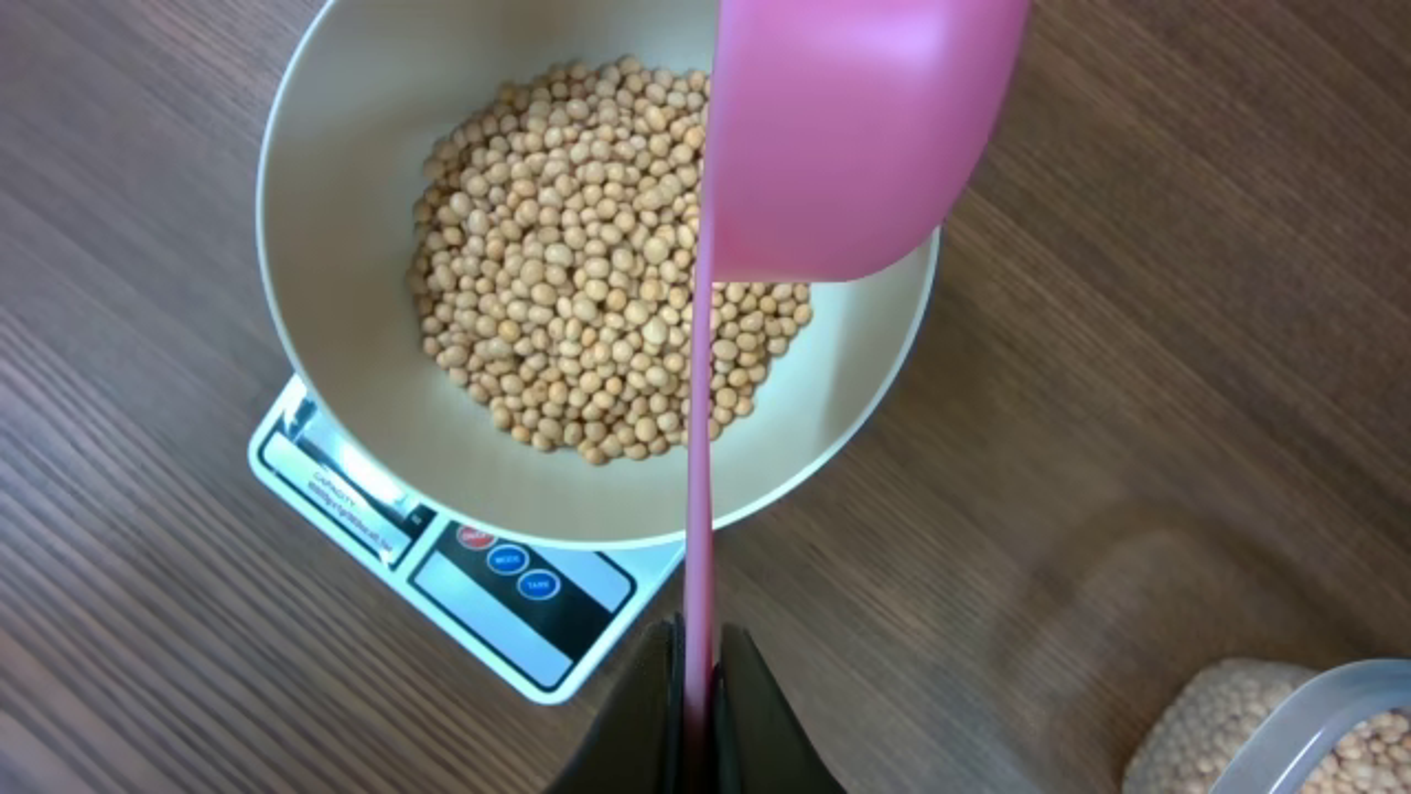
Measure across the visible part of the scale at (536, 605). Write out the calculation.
Actual size ≈ 15.0 cm
Opposite edges: (251, 467), (625, 629)
Size in the image = √((625 − 251)² + (629 − 467)²) = 408 px
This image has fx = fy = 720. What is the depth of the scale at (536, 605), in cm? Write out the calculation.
Distance = focal length × actual size ÷ size in the image = 720 × 15.0 ÷ 408 = 26.5 cm
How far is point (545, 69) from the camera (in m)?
0.229
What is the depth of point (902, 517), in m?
0.272
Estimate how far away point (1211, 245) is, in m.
0.273
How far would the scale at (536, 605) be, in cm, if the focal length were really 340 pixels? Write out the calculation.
Distance = focal length × actual size ÷ size in the image = 340 × 15.0 ÷ 408 = 12.5 cm
